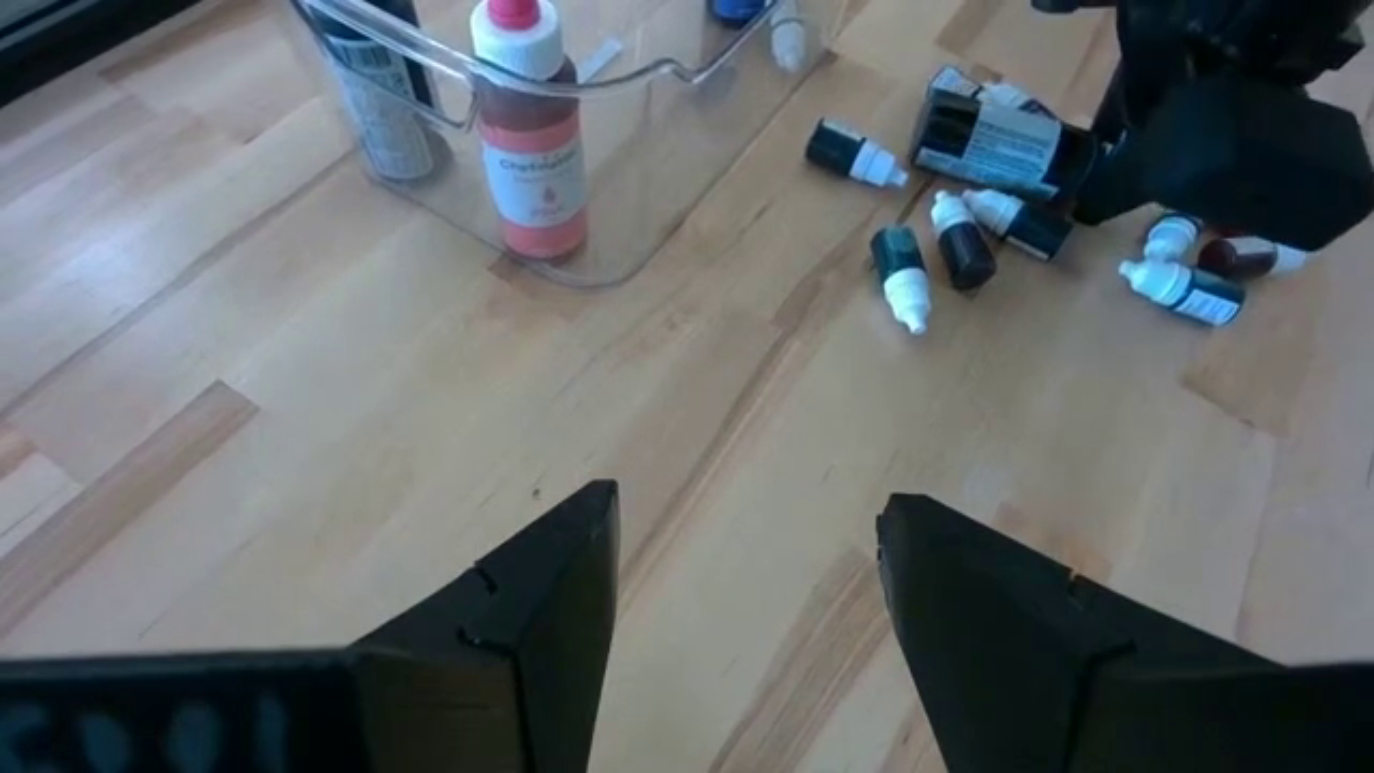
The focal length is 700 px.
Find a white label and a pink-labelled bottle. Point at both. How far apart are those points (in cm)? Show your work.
White label: at (537, 181), depth ≈ 24.8 cm
Pink-labelled bottle: at (527, 125), depth ≈ 22.5 cm
Difference across the image ≈ 1.1 cm
Depth difference = 24.8 − 22.5 = 2.3 cm
Total distance = √(difference across the image² + depth difference²) = √(1.1² + 2.3²) = 2.5 cm
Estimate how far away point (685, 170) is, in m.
0.322
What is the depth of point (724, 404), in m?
0.265
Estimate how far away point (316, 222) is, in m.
0.291
